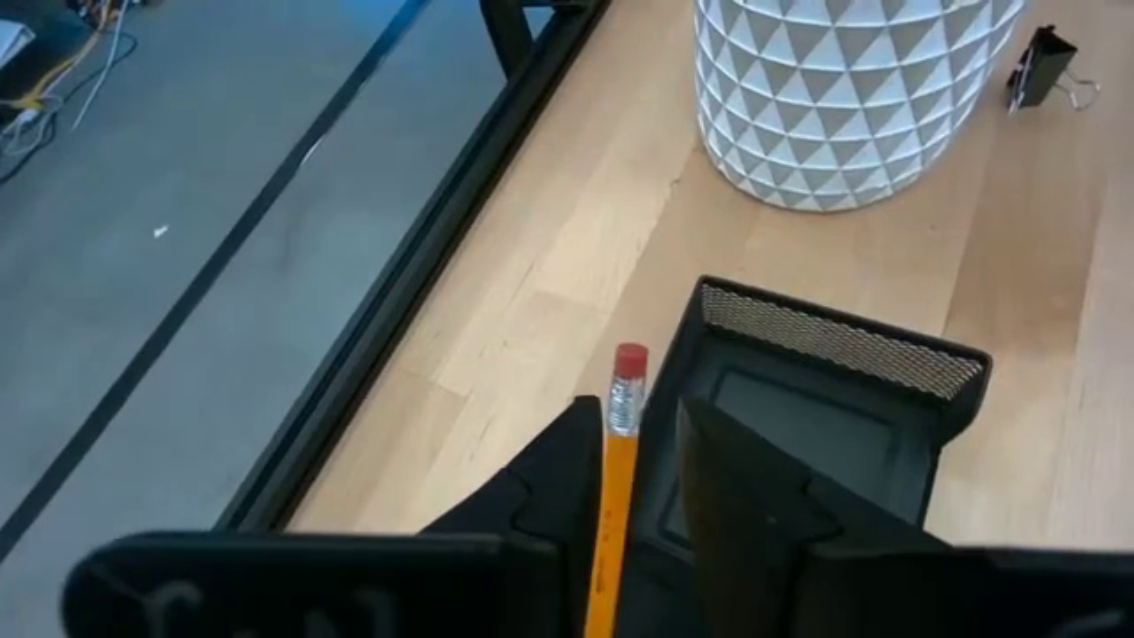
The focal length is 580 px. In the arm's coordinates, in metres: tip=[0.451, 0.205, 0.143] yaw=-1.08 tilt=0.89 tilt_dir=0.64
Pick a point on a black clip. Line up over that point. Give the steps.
Black clip: at (1046, 71)
Where the gripper would land: (660, 544)
Offset right in the image ≈ 0.197 m
Offset up in the image ≈ 0.202 m
Image right, in the arm's axes = (cos(yaw), sin(yaw)) = (cos(-1.08), sin(-1.08)) = (0.471, -0.882)
Image up, in the arm's axes = (-sin(yaw), cos(yaw)) = (0.882, 0.471)
Move = offset right · image right + offset up · image up = 0.197 · (0.471, -0.882) + 0.202 · (0.882, 0.471) = (0.271, -0.079) m
New position = tip + move = (0.451, 0.205) + (0.271, -0.079) = (0.722, 0.126) m
Length of the move = √(0.271² + (-0.079)²) = 0.282 m
Already lined up (within 0.02 m)? 0.282 ≥ 0.02, so no
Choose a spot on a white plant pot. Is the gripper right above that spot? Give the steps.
White plant pot: at (833, 89)
Where the gripper would land: (660, 544)
Offset right in the image ≈ 0.080 m
Offset up in the image ≈ 0.148 m
Image right, in the arm's axes = (cos(yaw), sin(yaw)) = (cos(-1.08), sin(-1.08)) = (0.471, -0.882)
Image up, in the arm's axes = (-sin(yaw), cos(yaw)) = (0.882, 0.471)
Move = offset right · image right + offset up · image up = 0.080 · (0.471, -0.882) + 0.148 · (0.882, 0.471) = (0.168, -0.001) m
New position = tip + move = (0.451, 0.205) + (0.168, -0.001) = (0.619, 0.204) m
Length of the move = √(0.168² + (-0.001)²) = 0.168 m
Lined up (within 0.02 m)? 0.168 ≥ 0.02, so no
